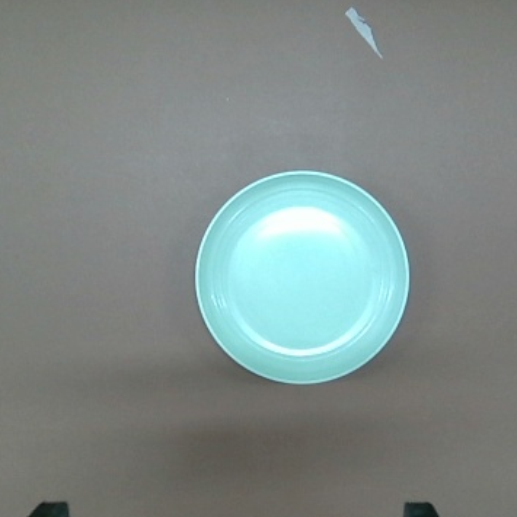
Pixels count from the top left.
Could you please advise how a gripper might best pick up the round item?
Grip it gently by the rim.
Give your best guess for how wide the empty green plate near (302,277) is.
19.8 cm
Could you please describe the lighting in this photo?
Light from overhead leaves a bright glare near the top of the glossy surface, while the background looks rather dull.
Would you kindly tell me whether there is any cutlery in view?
No, there isn't.
